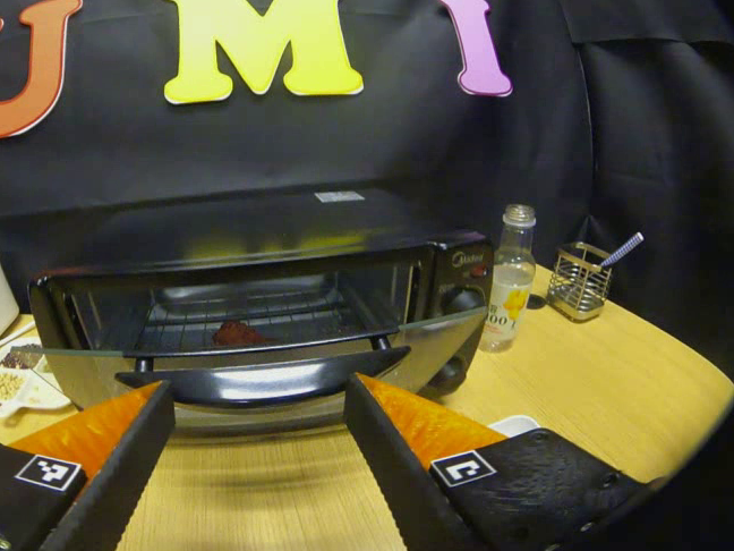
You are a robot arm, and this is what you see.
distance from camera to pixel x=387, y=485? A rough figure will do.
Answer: 4 in.
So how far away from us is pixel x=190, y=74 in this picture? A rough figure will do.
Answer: 16 in.
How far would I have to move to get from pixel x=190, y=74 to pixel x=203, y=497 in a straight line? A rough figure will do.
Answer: 23 in.
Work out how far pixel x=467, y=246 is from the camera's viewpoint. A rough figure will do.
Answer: 10 in.
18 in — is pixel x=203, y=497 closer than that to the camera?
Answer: Yep.
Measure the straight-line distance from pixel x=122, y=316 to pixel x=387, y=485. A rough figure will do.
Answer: 11 in.
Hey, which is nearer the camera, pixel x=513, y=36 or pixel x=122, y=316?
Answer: Pixel x=122, y=316.
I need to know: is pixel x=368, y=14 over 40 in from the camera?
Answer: Nope.
